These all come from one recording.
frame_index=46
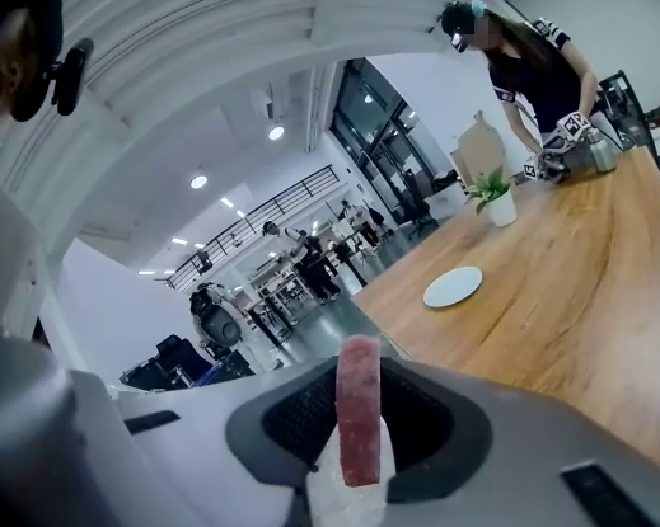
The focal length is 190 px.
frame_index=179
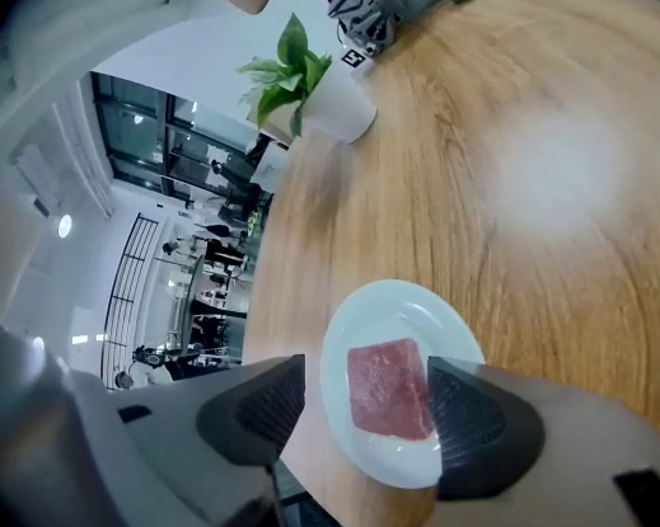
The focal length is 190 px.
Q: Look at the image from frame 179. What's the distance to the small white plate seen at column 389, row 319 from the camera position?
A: The small white plate seen at column 389, row 319 lies at roughly 0.14 m from the camera.
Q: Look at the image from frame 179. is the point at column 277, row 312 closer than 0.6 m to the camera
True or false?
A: true
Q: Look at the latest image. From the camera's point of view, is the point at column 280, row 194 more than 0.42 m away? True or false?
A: true
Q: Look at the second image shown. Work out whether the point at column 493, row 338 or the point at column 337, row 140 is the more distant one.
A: In terms of distance to the camera, between the point at column 493, row 338 and the point at column 337, row 140 the larger belongs to the point at column 337, row 140.
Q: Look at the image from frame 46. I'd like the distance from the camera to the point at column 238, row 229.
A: The point at column 238, row 229 sits 6.45 m from the camera.
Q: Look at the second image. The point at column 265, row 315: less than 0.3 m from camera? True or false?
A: false
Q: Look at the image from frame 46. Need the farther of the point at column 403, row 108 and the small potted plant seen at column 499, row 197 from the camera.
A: Between the point at column 403, row 108 and the small potted plant seen at column 499, row 197, the one lying at greater depth is the point at column 403, row 108.
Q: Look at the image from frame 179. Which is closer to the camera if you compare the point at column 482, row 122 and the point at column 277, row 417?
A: Measured from the camera, the closer of the point at column 482, row 122 and the point at column 277, row 417 is the point at column 277, row 417.
